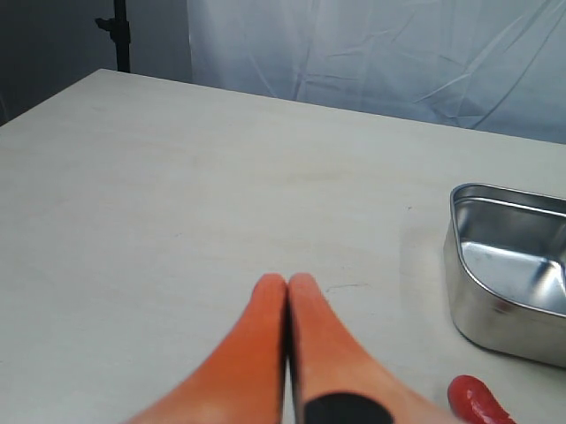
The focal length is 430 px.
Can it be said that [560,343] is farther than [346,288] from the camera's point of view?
No

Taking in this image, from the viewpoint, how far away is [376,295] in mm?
361

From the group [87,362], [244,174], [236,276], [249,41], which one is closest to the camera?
[87,362]

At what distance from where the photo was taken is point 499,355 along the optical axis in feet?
1.067

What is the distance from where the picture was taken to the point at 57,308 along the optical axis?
31.9cm

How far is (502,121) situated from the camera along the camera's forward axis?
0.672 m

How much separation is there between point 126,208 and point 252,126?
0.223m

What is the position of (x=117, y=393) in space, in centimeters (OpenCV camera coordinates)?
(-10.2, 12.5, 27.2)

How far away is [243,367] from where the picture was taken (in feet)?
0.240

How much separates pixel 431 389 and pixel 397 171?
0.281 metres

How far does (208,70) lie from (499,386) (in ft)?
2.020

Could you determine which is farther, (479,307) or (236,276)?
(236,276)

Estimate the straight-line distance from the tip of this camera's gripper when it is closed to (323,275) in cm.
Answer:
25.9

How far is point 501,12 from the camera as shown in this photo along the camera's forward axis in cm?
59.8

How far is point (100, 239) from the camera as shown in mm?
380

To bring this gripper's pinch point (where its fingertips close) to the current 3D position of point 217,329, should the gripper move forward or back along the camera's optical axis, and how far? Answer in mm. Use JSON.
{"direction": "forward", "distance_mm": 198}

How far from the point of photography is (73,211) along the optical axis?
407mm

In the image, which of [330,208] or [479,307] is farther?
[330,208]

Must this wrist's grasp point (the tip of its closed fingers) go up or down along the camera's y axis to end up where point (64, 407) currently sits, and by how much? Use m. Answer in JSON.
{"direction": "down", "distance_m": 0.097}

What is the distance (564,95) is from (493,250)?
355 millimetres

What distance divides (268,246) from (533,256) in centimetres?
25.1

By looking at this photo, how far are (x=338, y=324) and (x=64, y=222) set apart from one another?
36.9cm

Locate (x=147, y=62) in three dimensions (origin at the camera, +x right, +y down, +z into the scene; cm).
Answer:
(-23.4, -22.7, 76.4)

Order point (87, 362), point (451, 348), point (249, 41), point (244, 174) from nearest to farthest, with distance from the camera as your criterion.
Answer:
1. point (87, 362)
2. point (451, 348)
3. point (244, 174)
4. point (249, 41)

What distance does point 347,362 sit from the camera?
75 mm

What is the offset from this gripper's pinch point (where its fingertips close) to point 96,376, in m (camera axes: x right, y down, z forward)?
(-0.119, 0.086, 0.160)

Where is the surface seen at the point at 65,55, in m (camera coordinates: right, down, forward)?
(-0.423, -0.268, 0.859)
